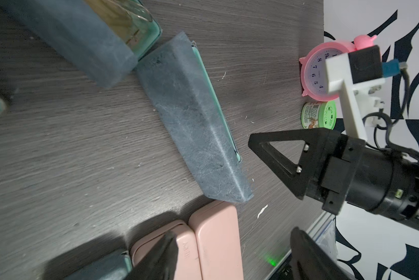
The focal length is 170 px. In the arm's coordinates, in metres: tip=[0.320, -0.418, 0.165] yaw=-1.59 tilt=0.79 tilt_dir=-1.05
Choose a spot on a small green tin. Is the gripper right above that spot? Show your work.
Small green tin: pixel (319, 115)
Where the gripper would land: (152, 182)
Offset right in the image: about 0.327 m
Offset up in the image: about 0.085 m
Image right, in the arm's axes = (cos(yaw), sin(yaw)) = (cos(-1.59), sin(-1.59)) = (-0.019, -1.000)
Image up, in the arm's axes = (-sin(yaw), cos(yaw)) = (1.000, -0.019)
Move = offset right * image right + offset up * image up = 0.327 * (-0.019, -1.000) + 0.085 * (1.000, -0.019) = (0.079, -0.329) m
New position = tip + move = (0.320, -0.418) + (0.079, -0.329) = (0.399, -0.747) m
Distance to move = sqrt(0.079^2 + (-0.329)^2) = 0.338 m
Lined up (within 0.02 m)? 0.338 >= 0.02, so no
